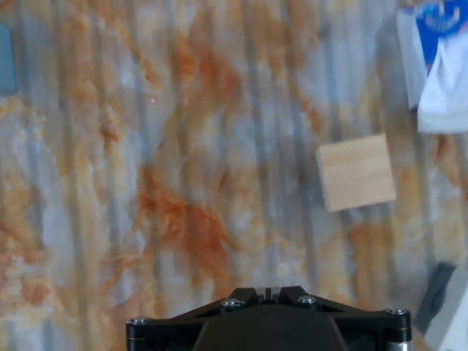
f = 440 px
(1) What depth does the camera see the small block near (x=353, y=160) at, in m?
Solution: Roughly 0.394 m from the viewpoint.
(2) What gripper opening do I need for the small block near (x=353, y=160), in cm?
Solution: Around 6.1 cm across.
